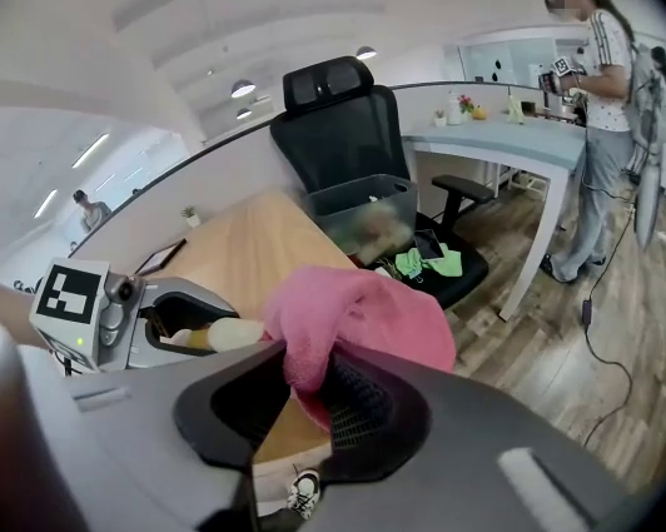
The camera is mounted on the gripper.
- does pixel <189, 279> sit further than 700 millimeters away from the lens
Answer yes or no.
= No
- How much farther off is pixel <154, 140> than pixel <238, 208>? Report lengths in millimeters. Just the number.
= 2047
- How far off is pixel <458, 145> from whoever took this picture? Report lengths in millimeters. Just the number.
= 606
- Let me know whether pixel <478, 213> is farther from the camera than 790 millimeters. Answer yes or no.
= Yes
- What's the depth of pixel <286, 139> in this frame? Report lengths in millimeters. Just the number.
= 631
- distance camera pixel <450, 119>
Report lengths in millimeters. Just the number.
= 786
